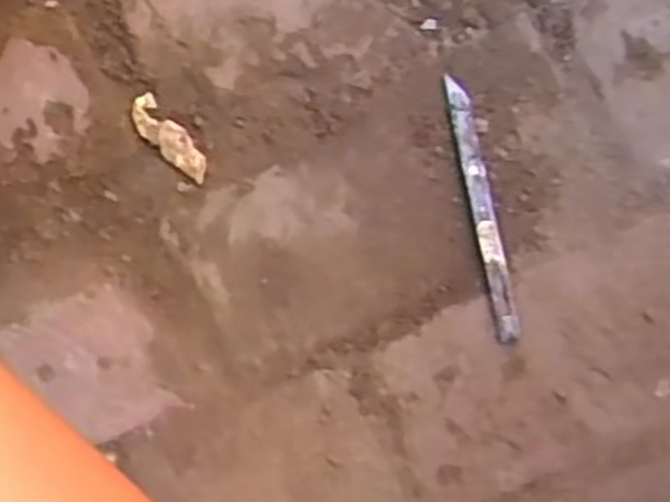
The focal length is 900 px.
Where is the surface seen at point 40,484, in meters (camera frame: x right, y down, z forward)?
(-0.071, 0.056, 0.218)

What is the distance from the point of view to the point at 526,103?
1.512 feet

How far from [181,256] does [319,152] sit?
0.312 ft

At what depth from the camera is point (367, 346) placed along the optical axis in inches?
19.43

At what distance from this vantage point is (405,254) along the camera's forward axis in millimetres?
483

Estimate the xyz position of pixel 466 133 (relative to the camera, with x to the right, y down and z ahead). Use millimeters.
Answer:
(68, -61, 467)

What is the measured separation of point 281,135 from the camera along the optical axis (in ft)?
1.572

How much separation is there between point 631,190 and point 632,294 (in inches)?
2.17

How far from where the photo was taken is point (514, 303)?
18.77 inches

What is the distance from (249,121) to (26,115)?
122 millimetres

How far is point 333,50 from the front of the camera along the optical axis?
467 mm

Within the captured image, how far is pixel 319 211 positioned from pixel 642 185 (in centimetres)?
16.9

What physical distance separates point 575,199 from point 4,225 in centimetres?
31.2

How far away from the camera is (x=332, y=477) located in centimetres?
50.6

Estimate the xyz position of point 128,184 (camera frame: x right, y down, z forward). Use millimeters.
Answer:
(-113, -37, 492)

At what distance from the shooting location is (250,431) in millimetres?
508

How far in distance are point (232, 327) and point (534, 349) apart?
165 mm

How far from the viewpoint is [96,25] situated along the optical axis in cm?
48.2
